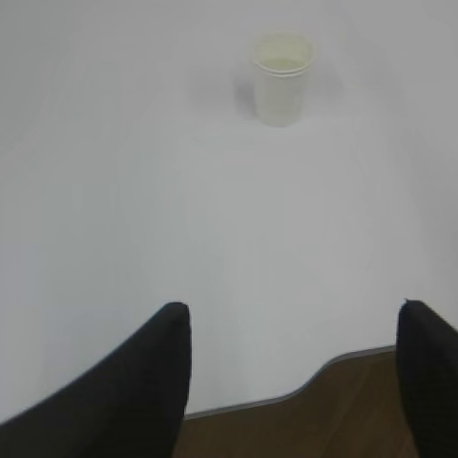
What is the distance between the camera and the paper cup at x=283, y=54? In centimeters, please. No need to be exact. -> Estimated at 47 centimeters.
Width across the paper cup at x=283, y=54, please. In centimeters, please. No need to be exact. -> Approximately 5 centimeters.
